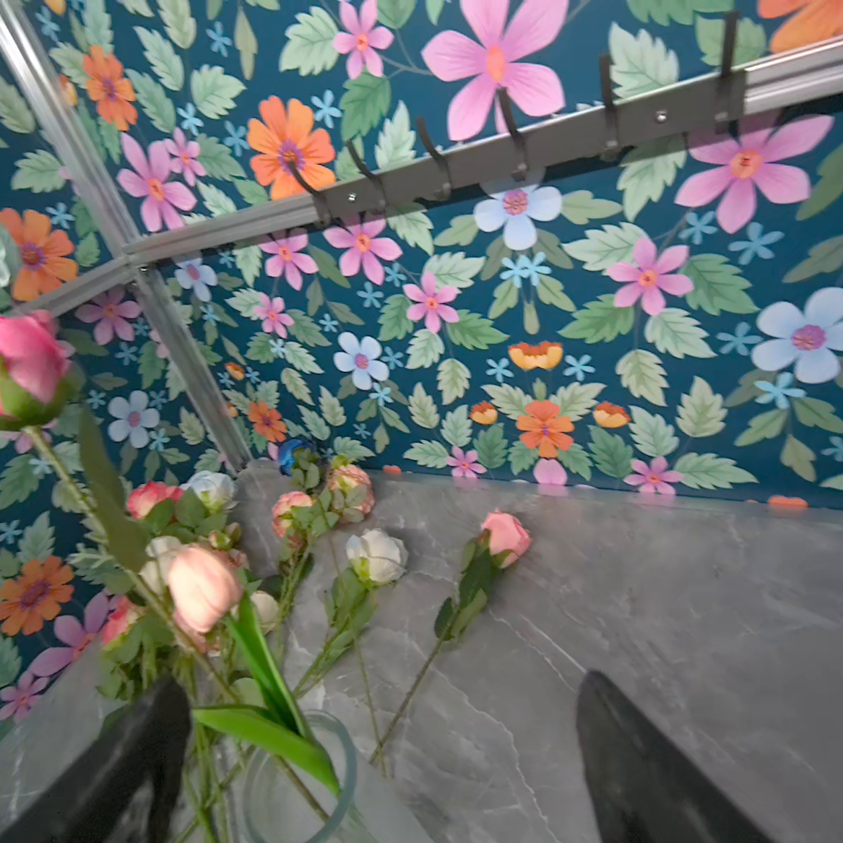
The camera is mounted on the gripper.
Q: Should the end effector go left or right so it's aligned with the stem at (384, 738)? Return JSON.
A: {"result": "right"}
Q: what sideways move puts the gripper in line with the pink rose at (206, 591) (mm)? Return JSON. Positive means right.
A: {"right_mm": -84}
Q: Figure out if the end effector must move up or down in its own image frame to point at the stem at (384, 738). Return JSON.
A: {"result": "down"}
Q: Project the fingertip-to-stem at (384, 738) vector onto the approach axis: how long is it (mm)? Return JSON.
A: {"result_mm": 224}
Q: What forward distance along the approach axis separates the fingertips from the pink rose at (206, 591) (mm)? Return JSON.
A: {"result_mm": 127}
